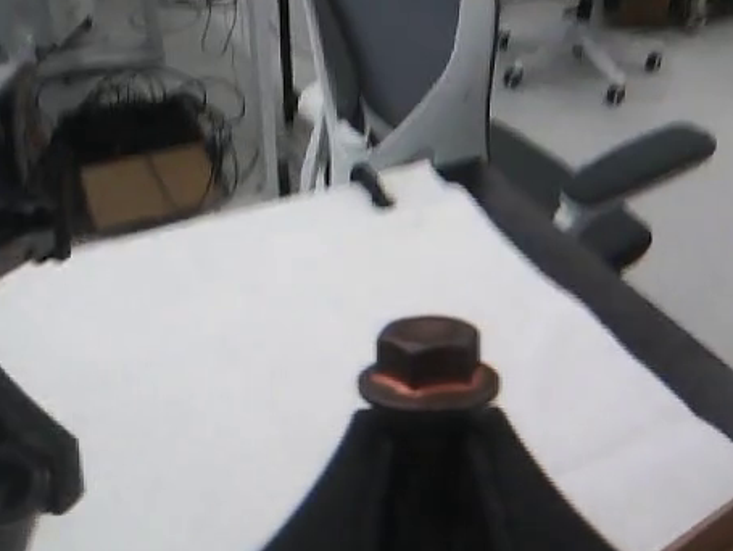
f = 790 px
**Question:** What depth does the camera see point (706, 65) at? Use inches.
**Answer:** 119.6

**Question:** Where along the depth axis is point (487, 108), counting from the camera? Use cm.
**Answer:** 102.6

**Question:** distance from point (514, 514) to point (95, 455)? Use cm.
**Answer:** 53.5

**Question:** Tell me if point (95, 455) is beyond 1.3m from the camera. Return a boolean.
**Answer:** False

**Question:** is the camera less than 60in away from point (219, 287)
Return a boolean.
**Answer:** True

